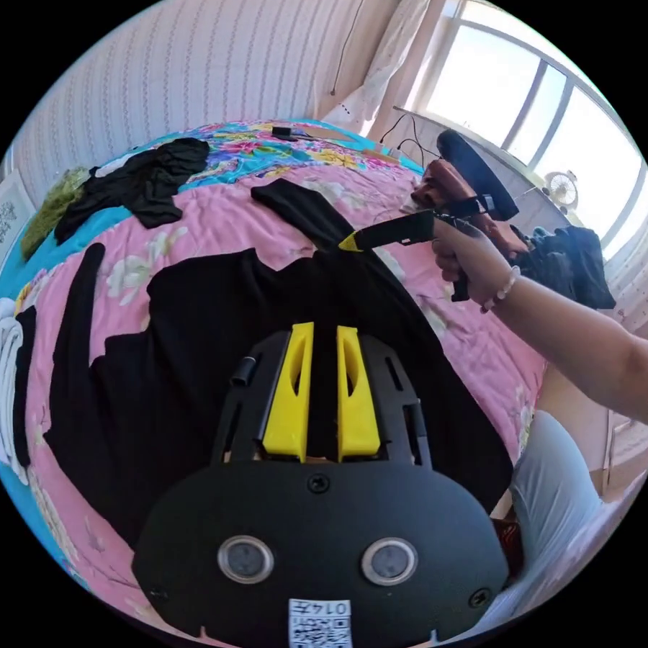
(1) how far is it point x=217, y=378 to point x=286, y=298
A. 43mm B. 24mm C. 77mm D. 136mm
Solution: D
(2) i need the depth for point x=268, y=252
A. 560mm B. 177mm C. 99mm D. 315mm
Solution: D
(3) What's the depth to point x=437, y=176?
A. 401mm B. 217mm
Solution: A
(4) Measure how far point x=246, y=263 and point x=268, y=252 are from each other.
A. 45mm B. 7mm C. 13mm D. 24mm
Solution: A
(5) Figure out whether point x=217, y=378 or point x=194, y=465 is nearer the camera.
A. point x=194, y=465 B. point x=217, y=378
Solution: A
